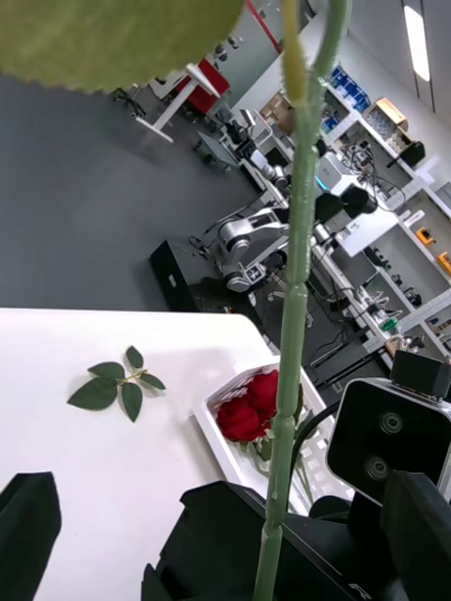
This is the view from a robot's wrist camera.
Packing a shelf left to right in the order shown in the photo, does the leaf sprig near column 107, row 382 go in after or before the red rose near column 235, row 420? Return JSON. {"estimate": "before"}
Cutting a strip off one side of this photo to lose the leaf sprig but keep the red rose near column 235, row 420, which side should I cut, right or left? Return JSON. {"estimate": "left"}
